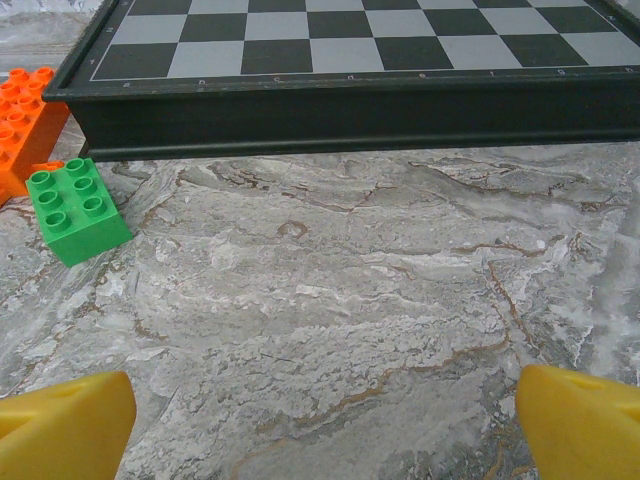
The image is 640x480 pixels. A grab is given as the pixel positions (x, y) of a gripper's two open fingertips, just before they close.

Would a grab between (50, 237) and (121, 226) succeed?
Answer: No

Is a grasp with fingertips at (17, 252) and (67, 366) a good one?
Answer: No

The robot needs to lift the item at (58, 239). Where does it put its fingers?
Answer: [[25, 239], [137, 193]]

